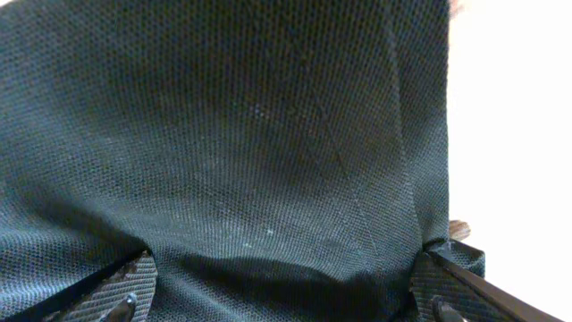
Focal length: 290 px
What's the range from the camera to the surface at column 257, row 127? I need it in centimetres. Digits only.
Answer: 7.3
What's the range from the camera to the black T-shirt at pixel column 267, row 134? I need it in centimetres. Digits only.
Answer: 7.4
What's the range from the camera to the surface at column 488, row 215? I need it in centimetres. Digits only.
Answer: 10.4
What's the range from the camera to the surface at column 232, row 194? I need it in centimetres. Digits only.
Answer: 8.1
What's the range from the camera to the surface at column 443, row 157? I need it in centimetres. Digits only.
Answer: 8.3
